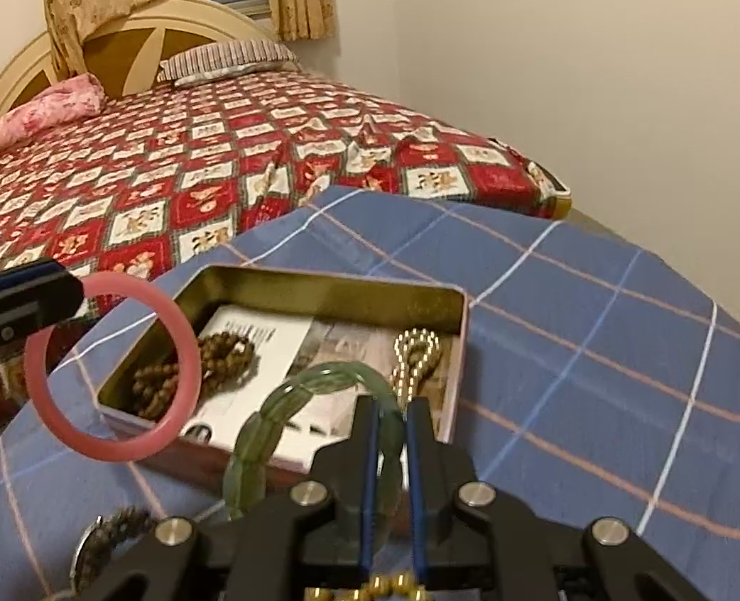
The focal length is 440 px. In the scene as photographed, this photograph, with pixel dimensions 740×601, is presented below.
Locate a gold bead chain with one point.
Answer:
(417, 360)

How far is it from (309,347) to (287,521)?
24.3 cm

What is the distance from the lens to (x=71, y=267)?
1.425 feet

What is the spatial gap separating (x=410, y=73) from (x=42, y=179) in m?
2.081

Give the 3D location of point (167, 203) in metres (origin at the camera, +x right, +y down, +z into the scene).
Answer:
(-0.268, -0.127, 0.520)

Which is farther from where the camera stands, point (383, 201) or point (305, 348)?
point (383, 201)

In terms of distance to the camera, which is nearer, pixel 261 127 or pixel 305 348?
pixel 305 348

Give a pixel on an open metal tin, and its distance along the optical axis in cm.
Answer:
(329, 289), 31.0 cm

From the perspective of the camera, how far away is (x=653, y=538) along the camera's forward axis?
0.168 meters

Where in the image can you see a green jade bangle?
(265,427)

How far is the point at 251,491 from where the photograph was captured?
128 mm

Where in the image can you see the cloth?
[613,384]

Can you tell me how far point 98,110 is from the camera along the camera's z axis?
145.9 centimetres

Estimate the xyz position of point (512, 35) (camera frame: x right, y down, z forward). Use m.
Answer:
(0.578, -1.097, 1.488)

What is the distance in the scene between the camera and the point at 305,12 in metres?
1.895

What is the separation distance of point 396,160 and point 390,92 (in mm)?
2157

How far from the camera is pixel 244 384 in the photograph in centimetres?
28.3

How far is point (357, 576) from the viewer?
65 mm

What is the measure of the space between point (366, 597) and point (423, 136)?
66.6cm

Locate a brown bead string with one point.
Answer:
(116, 533)

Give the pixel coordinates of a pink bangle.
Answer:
(116, 370)

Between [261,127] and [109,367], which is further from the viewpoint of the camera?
[261,127]

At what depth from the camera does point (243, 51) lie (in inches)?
67.43
